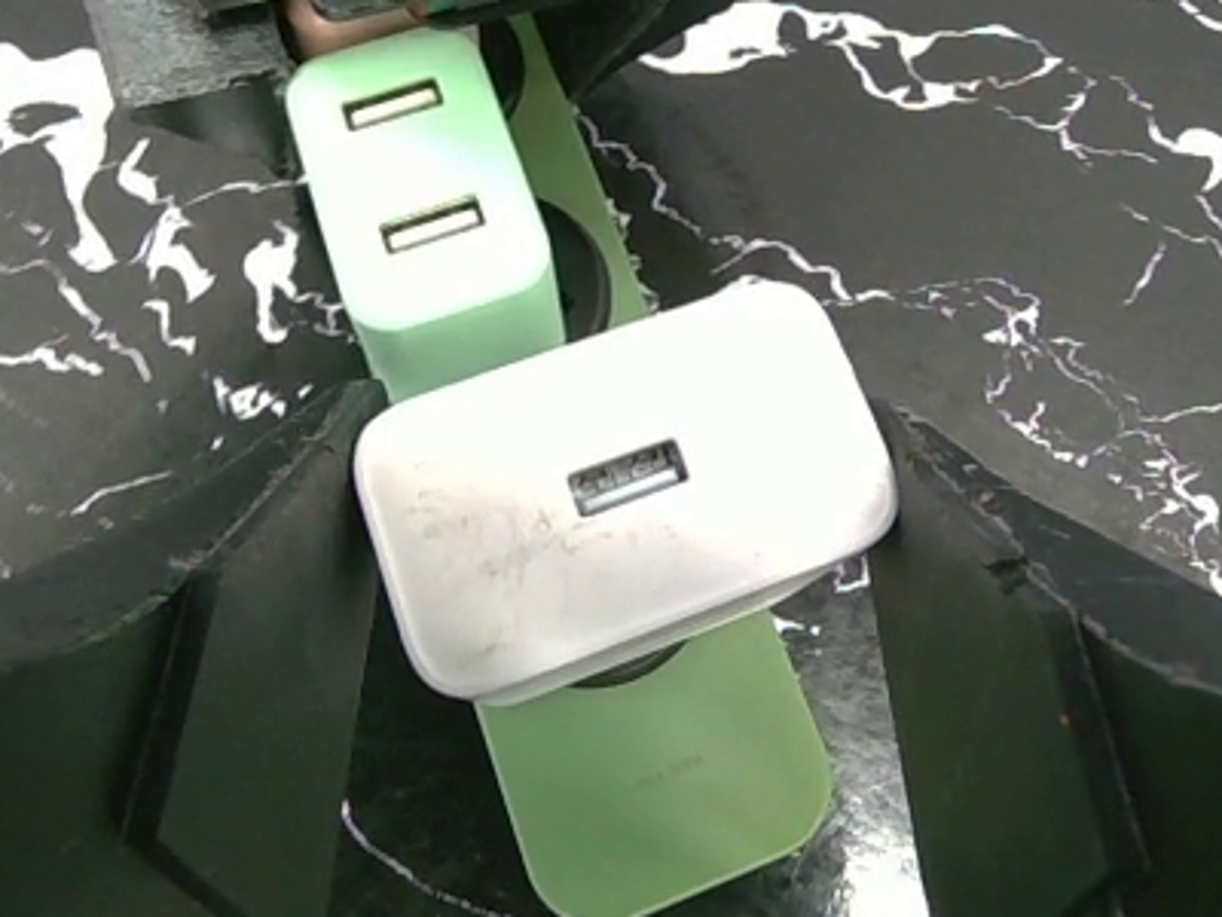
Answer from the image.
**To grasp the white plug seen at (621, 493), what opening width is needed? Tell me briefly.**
The white plug seen at (621, 493) is approximately 3.2 centimeters in width.

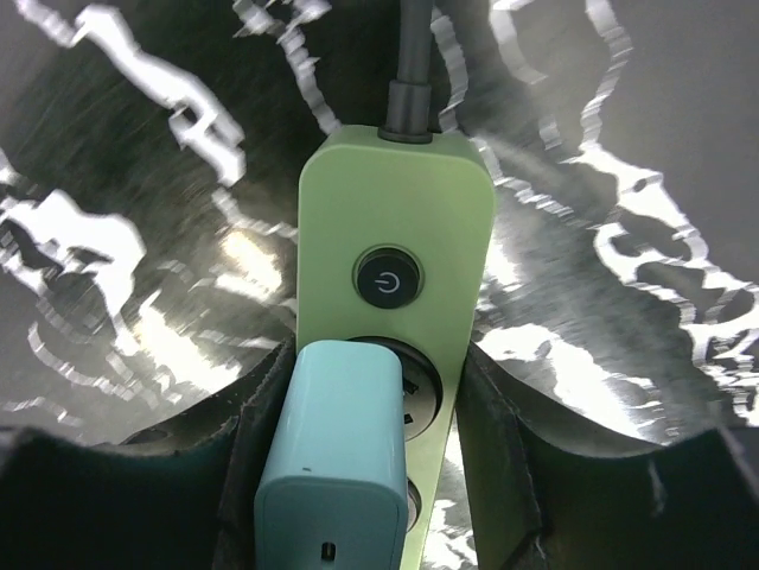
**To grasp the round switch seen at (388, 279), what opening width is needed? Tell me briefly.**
The round switch seen at (388, 279) is approximately 1.5 centimeters in width.

